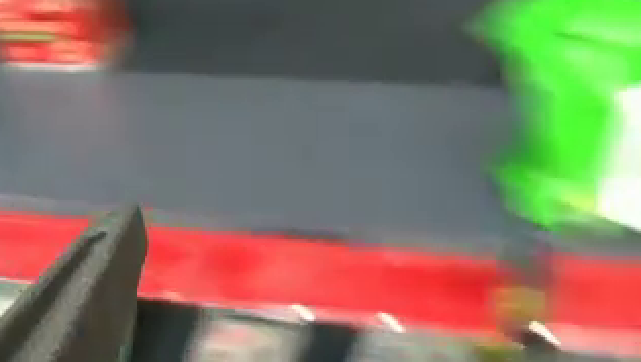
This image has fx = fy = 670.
Could you tell me how far apart the spot at 395,160 and the spot at 88,168 really are?
a) 13.2 inches
b) 6.4 inches
Answer:
b
What distance is the spot at 52,185 from the camera at?
a) 14.0 inches
b) 7.1 inches
Answer:
a
Camera-to-spot at 88,168 range?
a) 7.4 inches
b) 14.3 inches
Answer:
b
camera to the spot at 395,160 distance pls
a) 21.7 inches
b) 13.4 inches
Answer:
b
